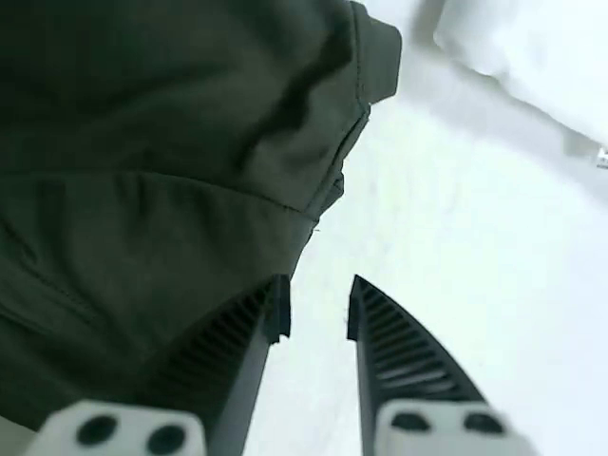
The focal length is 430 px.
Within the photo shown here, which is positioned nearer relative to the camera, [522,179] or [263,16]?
[263,16]

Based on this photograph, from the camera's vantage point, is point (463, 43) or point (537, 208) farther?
point (537, 208)

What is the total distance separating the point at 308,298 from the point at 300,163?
0.211 feet

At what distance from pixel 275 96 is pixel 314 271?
80 millimetres

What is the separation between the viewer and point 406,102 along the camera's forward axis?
20.1 centimetres

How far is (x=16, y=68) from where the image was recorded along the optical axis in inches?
6.66

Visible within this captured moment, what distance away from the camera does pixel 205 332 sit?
103 mm

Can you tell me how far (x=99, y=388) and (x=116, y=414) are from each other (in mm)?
124

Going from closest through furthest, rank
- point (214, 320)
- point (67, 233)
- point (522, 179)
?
1. point (214, 320)
2. point (67, 233)
3. point (522, 179)

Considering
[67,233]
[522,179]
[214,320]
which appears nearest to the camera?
[214,320]

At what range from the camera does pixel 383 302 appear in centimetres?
11.7

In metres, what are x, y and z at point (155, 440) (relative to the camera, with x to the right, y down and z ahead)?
(-0.026, 0.035, 0.070)

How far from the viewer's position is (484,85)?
0.207 meters

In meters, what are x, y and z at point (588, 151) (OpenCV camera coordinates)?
(0.136, -0.038, 0.214)

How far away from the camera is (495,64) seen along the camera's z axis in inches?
6.86

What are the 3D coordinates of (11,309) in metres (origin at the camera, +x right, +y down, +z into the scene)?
(-0.121, 0.032, 0.171)

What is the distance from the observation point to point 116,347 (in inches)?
7.09

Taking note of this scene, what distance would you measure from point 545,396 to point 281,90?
0.204 m

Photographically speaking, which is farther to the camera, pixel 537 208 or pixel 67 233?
pixel 537 208

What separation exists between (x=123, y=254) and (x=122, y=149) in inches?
1.66

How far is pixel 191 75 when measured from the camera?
0.173 m

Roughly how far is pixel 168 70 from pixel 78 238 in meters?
0.076

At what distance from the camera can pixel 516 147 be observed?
0.212 metres
